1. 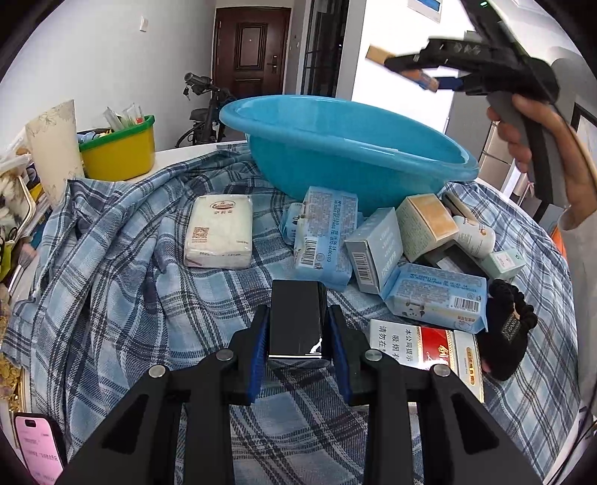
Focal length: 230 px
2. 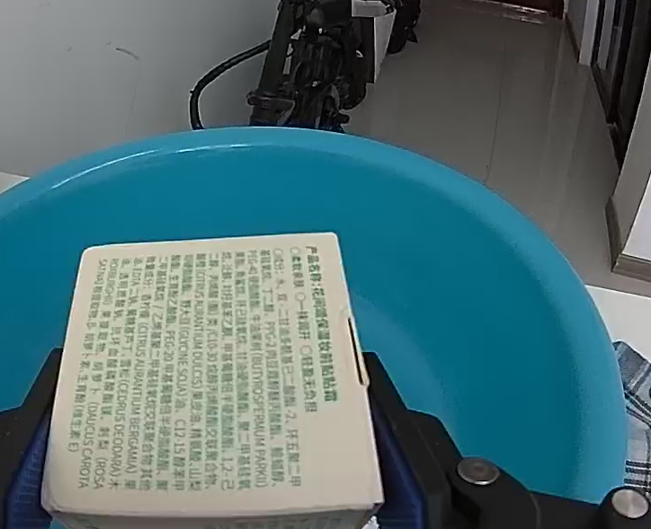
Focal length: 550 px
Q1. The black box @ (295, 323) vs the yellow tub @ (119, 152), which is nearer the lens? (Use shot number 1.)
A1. Measured from the camera, the closer of the black box @ (295, 323) and the yellow tub @ (119, 152) is the black box.

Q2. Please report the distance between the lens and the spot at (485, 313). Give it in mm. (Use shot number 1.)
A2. Seen from the camera, the spot at (485, 313) lies at a depth of 127 millimetres.

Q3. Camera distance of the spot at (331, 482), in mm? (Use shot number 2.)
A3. The spot at (331, 482) has a depth from the camera of 83 millimetres.

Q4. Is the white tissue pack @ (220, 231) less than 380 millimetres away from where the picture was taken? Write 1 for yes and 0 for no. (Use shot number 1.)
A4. 1

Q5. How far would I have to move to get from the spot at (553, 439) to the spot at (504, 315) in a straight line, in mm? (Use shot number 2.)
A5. From the spot at (553, 439) to the spot at (504, 315) it is 77 millimetres.

